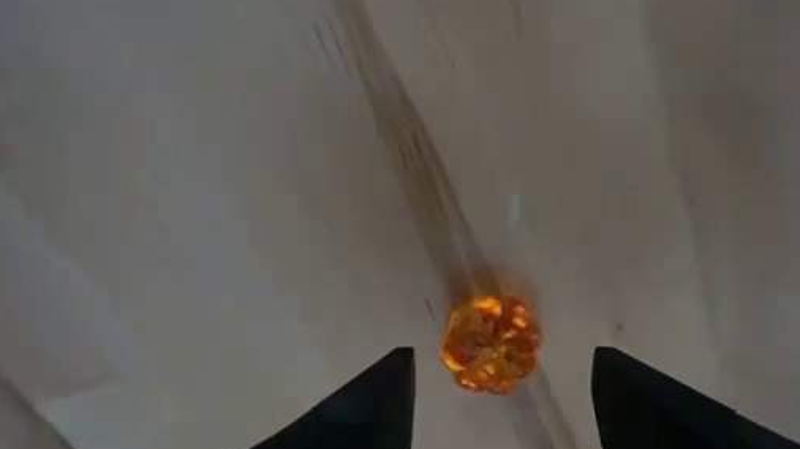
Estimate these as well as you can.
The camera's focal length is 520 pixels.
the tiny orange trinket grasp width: 23 mm.
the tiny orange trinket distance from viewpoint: 119 mm.
